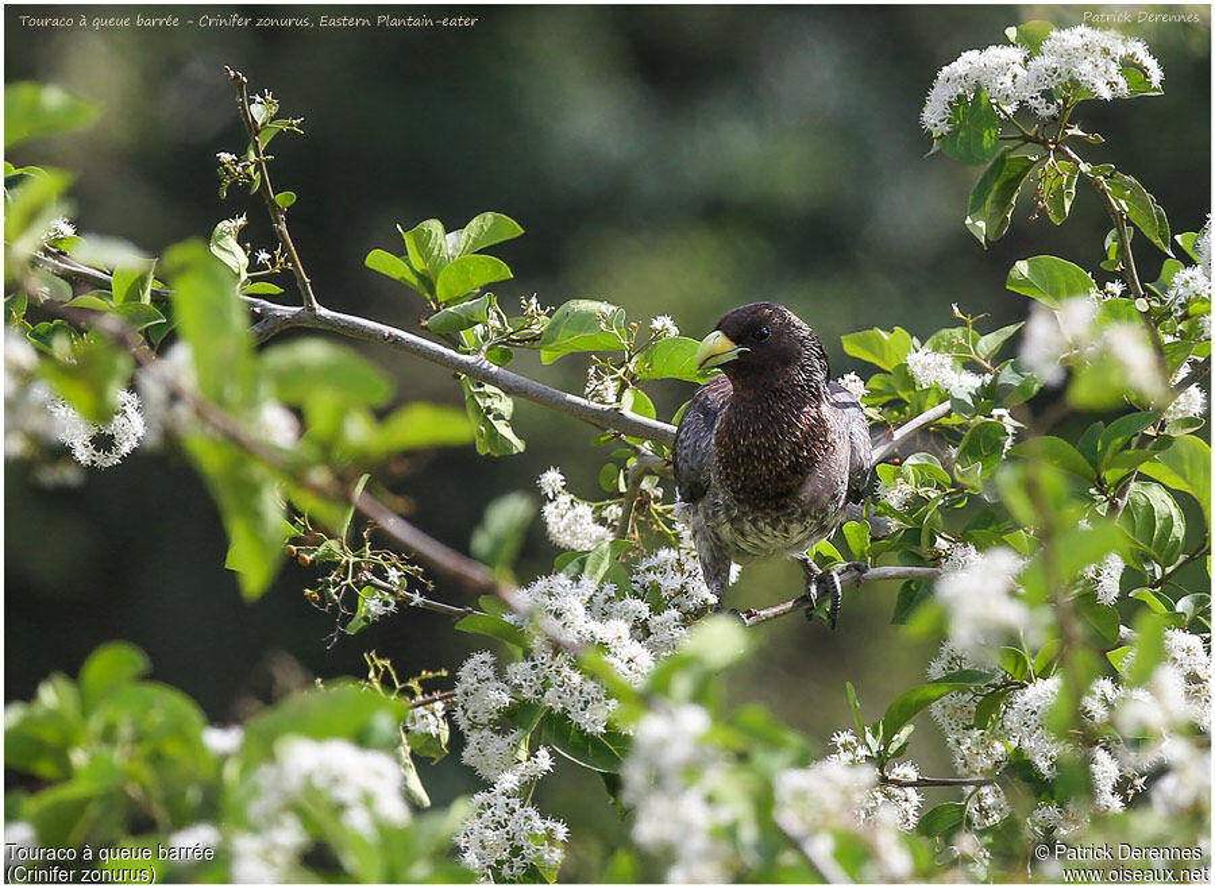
camera range to the white blossom located at [678, 794] (cm) = 102.0
the white blossom located at [678, 794] long side (cm) = 9.1
